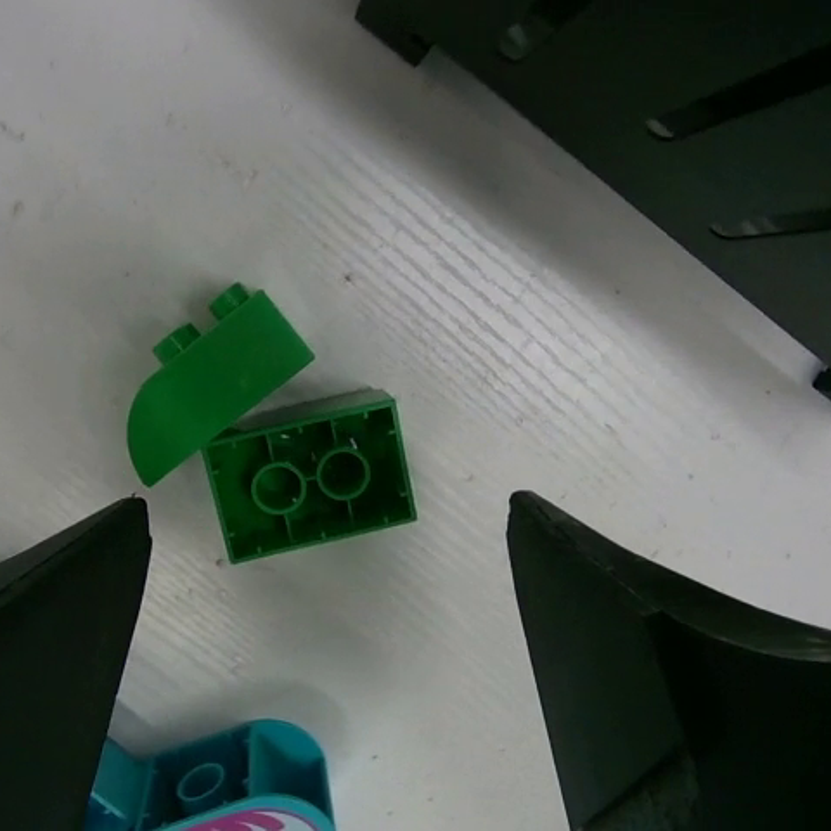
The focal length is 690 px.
Query: How far would my fingertips travel in a straight line to get to the green brick at (307,475)? Reply in plain English.
Result: Estimated at 2.2 cm.
